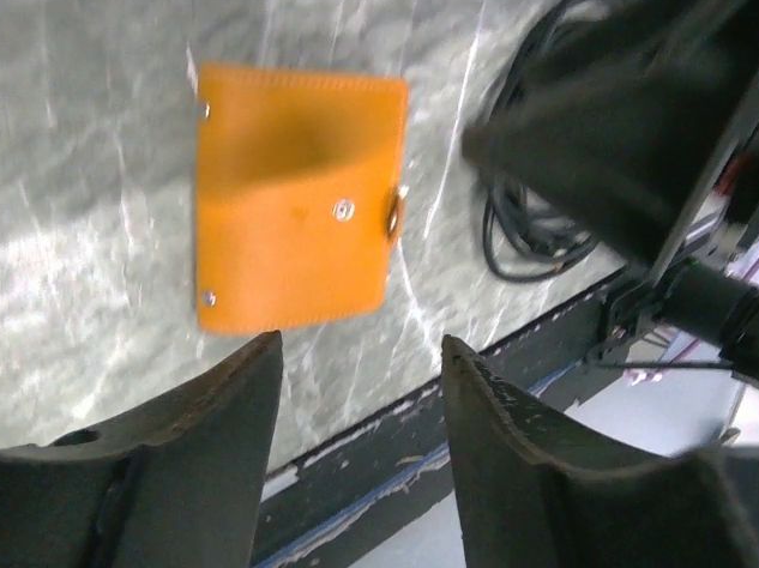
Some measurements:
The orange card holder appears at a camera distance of 8 inches.
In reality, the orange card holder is 3 inches wide.
